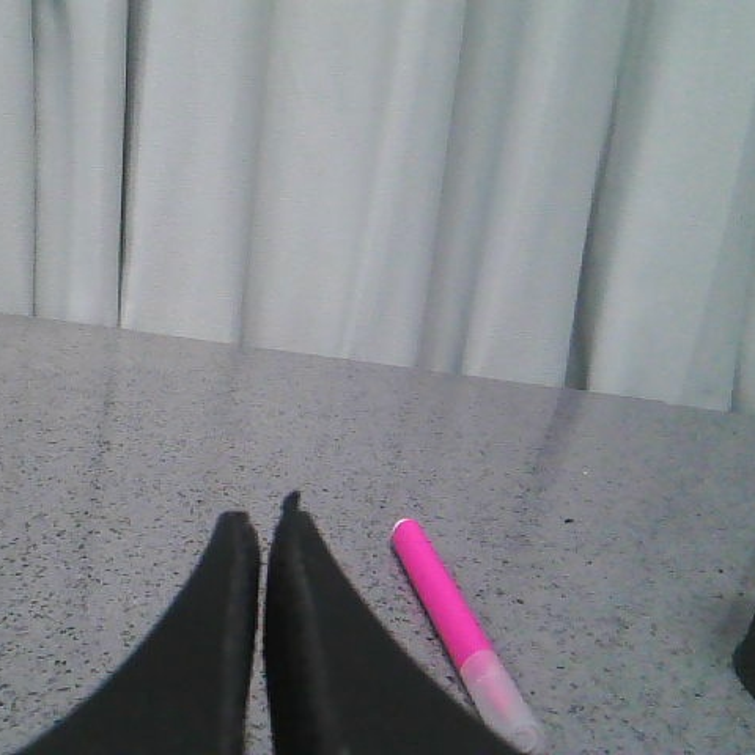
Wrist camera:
how about the pen at [504, 708], up or down from the gripper's centerline in the gripper cam?
A) up B) down
Answer:
B) down
Along the tool's pointing axis, how far past the tip is the pen at [504, 708]?
A) 102 mm B) 196 mm C) 53 mm
Answer:
A) 102 mm
Looking at the gripper, is the pen at [504, 708] off to its left or its right?
A) right B) left
Answer:
A) right
